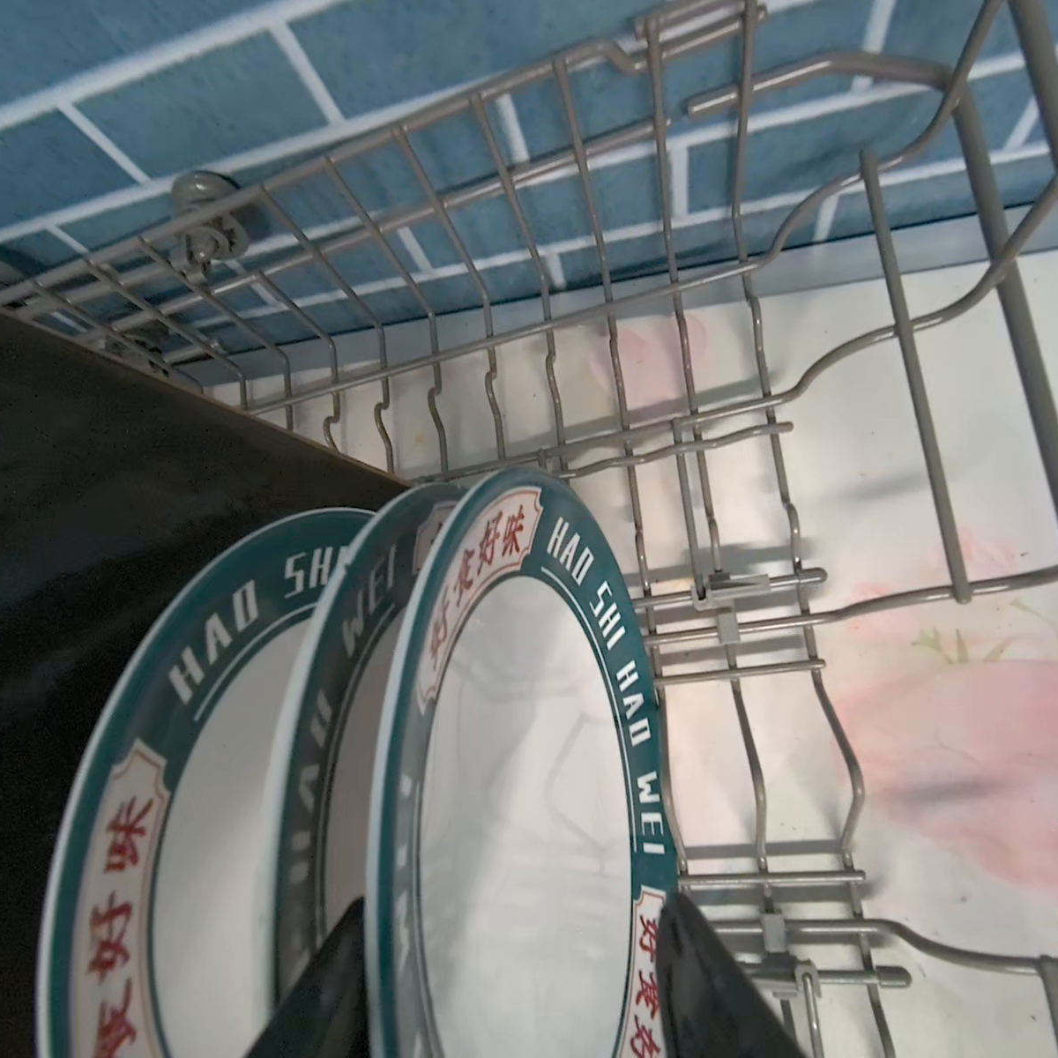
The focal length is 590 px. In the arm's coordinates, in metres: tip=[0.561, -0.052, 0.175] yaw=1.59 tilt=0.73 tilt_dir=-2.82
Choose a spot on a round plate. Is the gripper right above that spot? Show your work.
Round plate: pixel (154, 964)
Where the gripper would land: (602, 806)
Gap right in the picture: about -0.073 m
Gap up in the picture: about -0.016 m
Picture right, in the arm's axes = (cos(yaw), sin(yaw)) = (cos(1.59), sin(1.59)) = (-0.019, 1.000)
Picture up, in the arm's axes = (-sin(yaw), cos(yaw)) = (-1.000, -0.019)
Move = gap right * picture right + gap up * picture up = -0.073 * (-0.019, 1.000) + (-0.016) * (-1.000, -0.019) = (0.017, -0.073) m
New position = tip + move = (0.561, -0.052) + (0.017, -0.073) = (0.578, -0.125) m
Distance to move = sqrt(0.017^2 + (-0.073)^2) = 0.075 m
Lined up (within 0.02 m)? 0.075 >= 0.02, so no
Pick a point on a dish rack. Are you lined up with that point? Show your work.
Dish rack: pixel (148, 302)
Where the gripper would land: (602, 806)
Gap right in the picture: about -0.222 m
Gap up in the picture: about 0.215 m
Picture right, in the arm's axes = (cos(yaw), sin(yaw)) = (cos(1.59), sin(1.59)) = (-0.019, 1.000)
Picture up, in the arm's axes = (-sin(yaw), cos(yaw)) = (-1.000, -0.019)
Move = gap right * picture right + gap up * picture up = -0.222 * (-0.019, 1.000) + 0.215 * (-1.000, -0.019) = (-0.211, -0.226) m
New position = tip + move = (0.561, -0.052) + (-0.211, -0.226) = (0.350, -0.278) m
Distance to move = sqrt((-0.211)^2 + (-0.226)^2) = 0.309 m
Lined up (within 0.02 m)? 0.309 >= 0.02, so no
